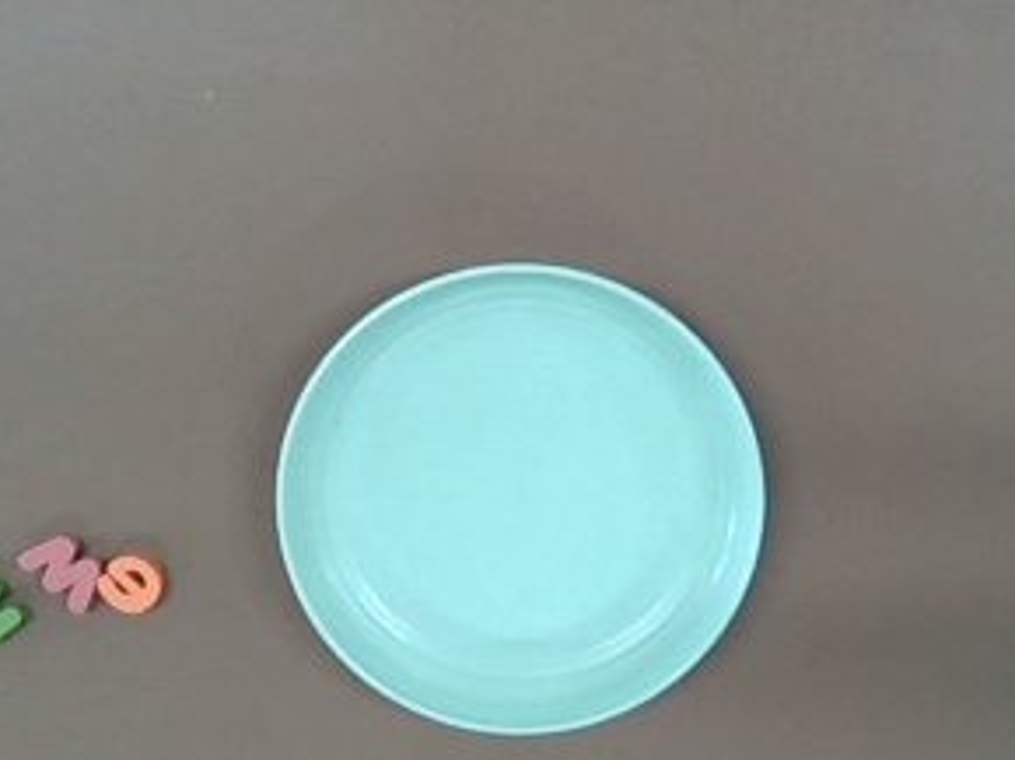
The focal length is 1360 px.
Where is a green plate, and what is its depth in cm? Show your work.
Pixel: (516, 495)
Edges: (274, 499), (764, 499)
Size in pixels = 764 − 274 = 490 px
Physical size ≈ 20.0 cm
Distance = focal length × physical size / size in pixels = 1360 × 20.0 / 490 = 55.5 cm
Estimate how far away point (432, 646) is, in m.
0.583
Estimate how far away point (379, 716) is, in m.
0.599
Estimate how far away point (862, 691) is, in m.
0.591
